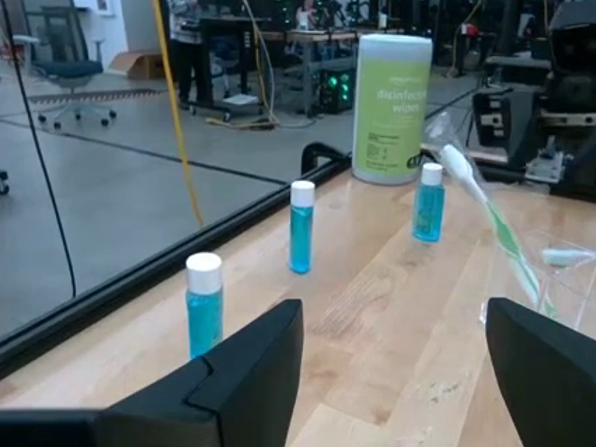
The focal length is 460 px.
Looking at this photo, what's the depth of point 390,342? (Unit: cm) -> About 37.5 centimeters
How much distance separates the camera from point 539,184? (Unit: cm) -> About 68.5 centimeters
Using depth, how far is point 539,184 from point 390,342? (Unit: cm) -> About 46.5 centimeters
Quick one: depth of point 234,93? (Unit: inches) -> About 209.0 inches
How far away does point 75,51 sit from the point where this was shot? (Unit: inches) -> About 178.6 inches
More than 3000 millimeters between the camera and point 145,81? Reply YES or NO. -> YES
